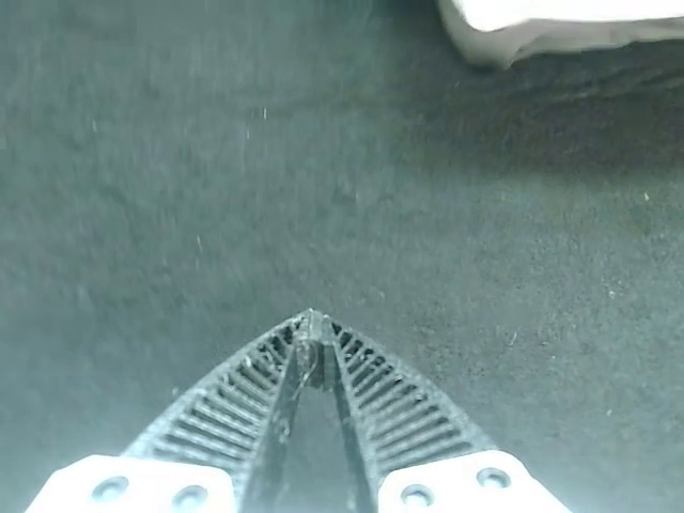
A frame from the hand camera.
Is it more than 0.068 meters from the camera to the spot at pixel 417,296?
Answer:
yes
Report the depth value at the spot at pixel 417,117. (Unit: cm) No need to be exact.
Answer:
18 centimeters
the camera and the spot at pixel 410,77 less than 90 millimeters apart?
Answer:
no
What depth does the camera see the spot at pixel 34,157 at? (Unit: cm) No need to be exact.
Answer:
19 centimeters
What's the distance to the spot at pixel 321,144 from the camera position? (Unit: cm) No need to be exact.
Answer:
18 centimeters
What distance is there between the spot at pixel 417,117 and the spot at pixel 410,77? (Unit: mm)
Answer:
17 millimeters
